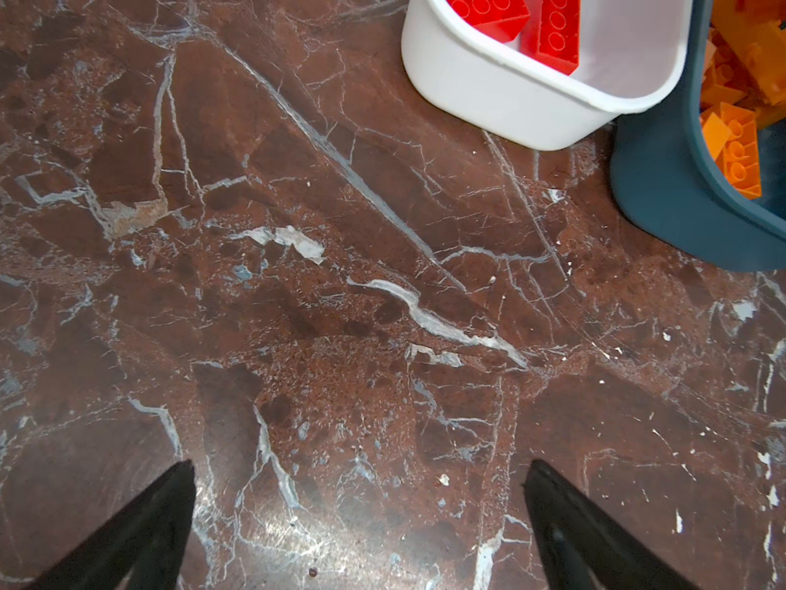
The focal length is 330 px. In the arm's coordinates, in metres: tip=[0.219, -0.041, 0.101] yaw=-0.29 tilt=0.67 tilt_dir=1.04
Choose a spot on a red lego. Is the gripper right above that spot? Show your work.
Red lego: at (552, 35)
Where the gripper would land: (324, 423)
Error right in the image: about 0.151 m
Error up in the image: about 0.237 m
Image right, in the arm's axes = (cos(yaw), sin(yaw)) = (cos(-0.29), sin(-0.29)) = (0.958, -0.286)
Image up, in the arm's axes = (-sin(yaw), cos(yaw)) = (0.286, 0.958)
Move = error right * image right + error up * image up = 0.151 * (0.958, -0.286) + 0.237 * (0.286, 0.958) = (0.212, 0.184) m
Target = tip + move = (0.219, -0.041) + (0.212, 0.184) = (0.431, 0.143) m
Distance to move = sqrt(0.212^2 + 0.184^2) = 0.281 m
Lined up (within 0.02 m)? 0.281 >= 0.02, so no
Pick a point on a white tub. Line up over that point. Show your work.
White tub: at (539, 107)
Where the gripper would land: (324, 423)
Error right in the image: about 0.118 m
Error up in the image: about 0.167 m
Image right, in the arm's axes = (cos(yaw), sin(yaw)) = (cos(-0.29), sin(-0.29)) = (0.958, -0.286)
Image up, in the arm's axes = (-sin(yaw), cos(yaw)) = (0.286, 0.958)
Move = error right * image right + error up * image up = 0.118 * (0.958, -0.286) + 0.167 * (0.286, 0.958) = (0.161, 0.126) m
Target = tip + move = (0.219, -0.041) + (0.161, 0.126) = (0.380, 0.085) m
Distance to move = sqrt(0.161^2 + 0.126^2) = 0.204 m
Lined up before moving (within 0.02 m)? 0.204 >= 0.02, so no
